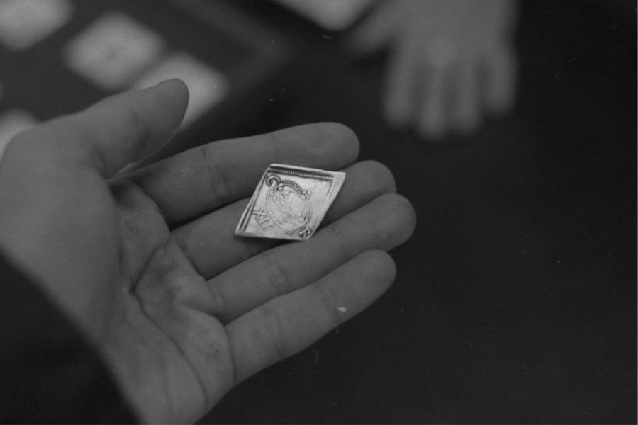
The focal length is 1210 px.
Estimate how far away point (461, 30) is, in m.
0.477
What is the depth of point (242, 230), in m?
0.384
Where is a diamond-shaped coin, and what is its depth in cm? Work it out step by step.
Location: (290, 202)
Endpoints: (234, 231), (344, 173)
Apparent span = √((344 - 234)² + (231 - 173)²) = 124 px
Real span ≈ 4.0 cm
Depth = focal length · real span / apparent span = 1210 · 4.0 / 124 = 39.0 cm
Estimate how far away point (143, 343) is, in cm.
35.6
